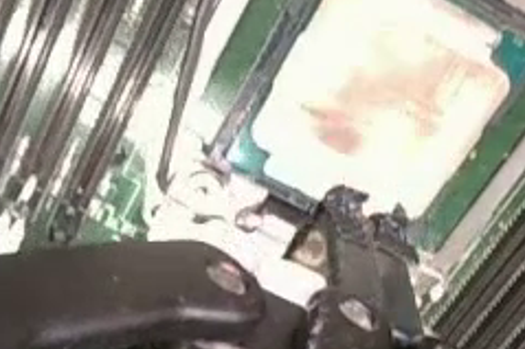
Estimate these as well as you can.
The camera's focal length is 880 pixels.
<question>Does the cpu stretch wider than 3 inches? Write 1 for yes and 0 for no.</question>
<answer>0</answer>
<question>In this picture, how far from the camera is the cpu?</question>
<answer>Estimated at 7.0 inches.</answer>
